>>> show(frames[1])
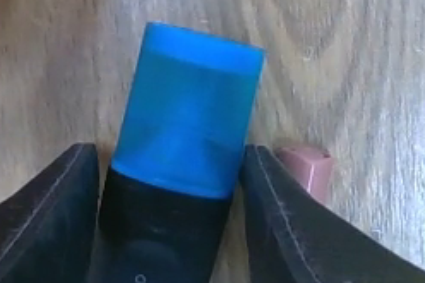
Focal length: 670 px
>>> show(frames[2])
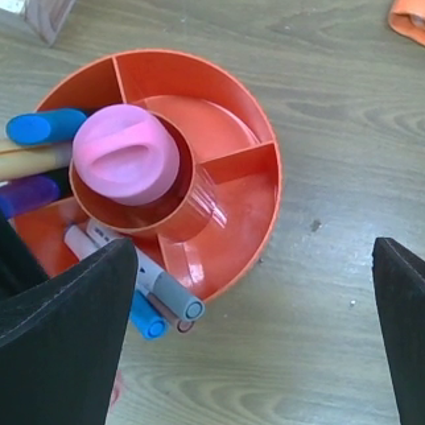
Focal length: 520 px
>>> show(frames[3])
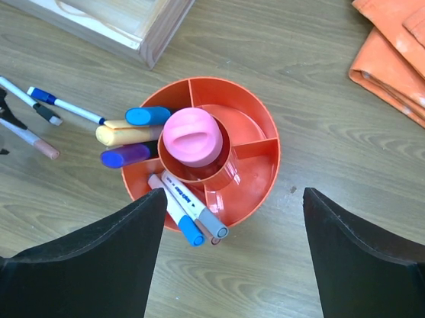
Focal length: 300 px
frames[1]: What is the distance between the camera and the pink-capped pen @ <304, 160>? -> ~5.8 inches.
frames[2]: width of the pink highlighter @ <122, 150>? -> ~1.8 inches.
